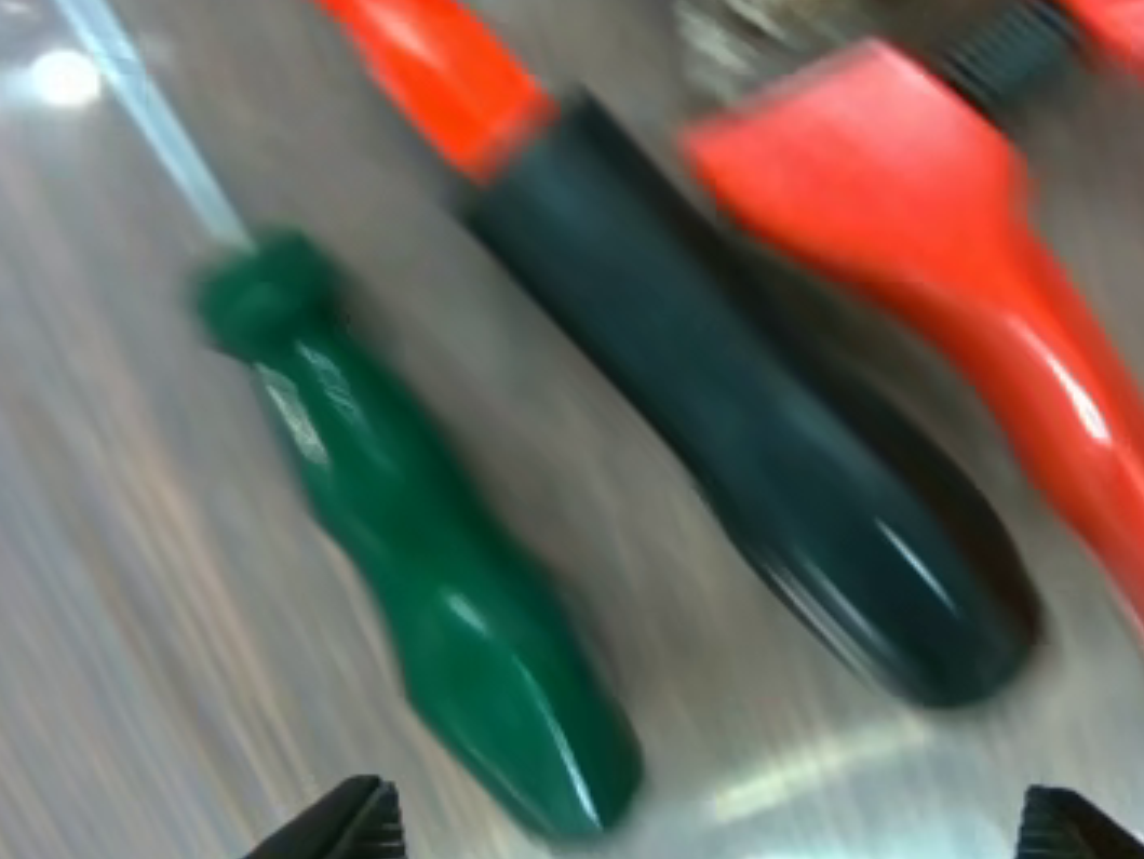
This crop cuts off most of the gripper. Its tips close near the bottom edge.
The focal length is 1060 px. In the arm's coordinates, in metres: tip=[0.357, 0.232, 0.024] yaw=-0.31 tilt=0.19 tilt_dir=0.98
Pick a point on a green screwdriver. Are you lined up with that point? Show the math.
Green screwdriver: at (510, 698)
Where the gripper would land: (692, 661)
Gap right in the picture ~ -0.021 m
Gap up in the picture ~ 0.003 m
Picture right, in the arm's axes = (cos(yaw), sin(yaw)) = (cos(-0.31), sin(-0.31)) = (0.952, -0.305)
Picture up, in the arm's axes = (-sin(yaw), cos(yaw)) = (0.305, 0.952)
Move = gap right * picture right + gap up * picture up = -0.021 * (0.952, -0.305) + 0.003 * (0.305, 0.952) = (-0.019, 0.009) m
Target = tip + move = (0.357, 0.232) + (-0.019, 0.009) = (0.338, 0.241) m
Length of the move = sqrt((-0.019)**2 + 0.009**2) = 0.021 m
Lined up (within 0.02 m)? 0.021 >= 0.02, so no
